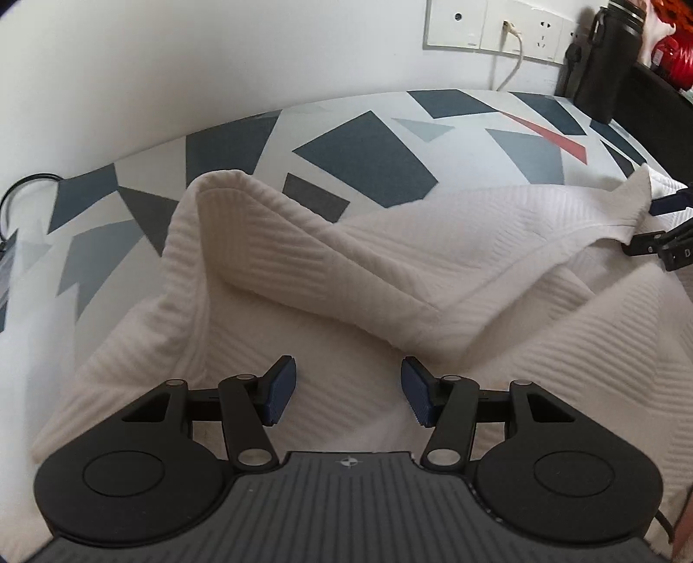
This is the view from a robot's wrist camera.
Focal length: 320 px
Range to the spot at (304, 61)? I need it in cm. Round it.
about 29 cm
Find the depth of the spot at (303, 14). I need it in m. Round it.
about 0.25 m
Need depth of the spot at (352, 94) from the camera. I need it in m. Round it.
about 0.35 m
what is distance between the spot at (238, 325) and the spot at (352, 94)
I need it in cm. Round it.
about 32 cm
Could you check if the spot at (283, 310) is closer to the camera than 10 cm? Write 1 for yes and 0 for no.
0
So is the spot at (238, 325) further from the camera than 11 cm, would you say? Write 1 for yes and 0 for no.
1
